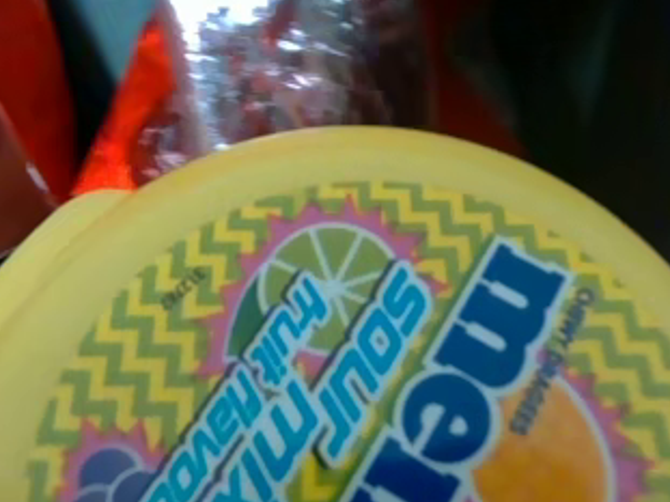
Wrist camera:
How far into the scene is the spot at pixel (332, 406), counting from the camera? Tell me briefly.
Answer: Around 58 millimeters.
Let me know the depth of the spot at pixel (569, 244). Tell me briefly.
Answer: Looks like 63 millimeters.
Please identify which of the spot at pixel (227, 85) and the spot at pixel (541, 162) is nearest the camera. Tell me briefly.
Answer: The spot at pixel (227, 85), it seems.
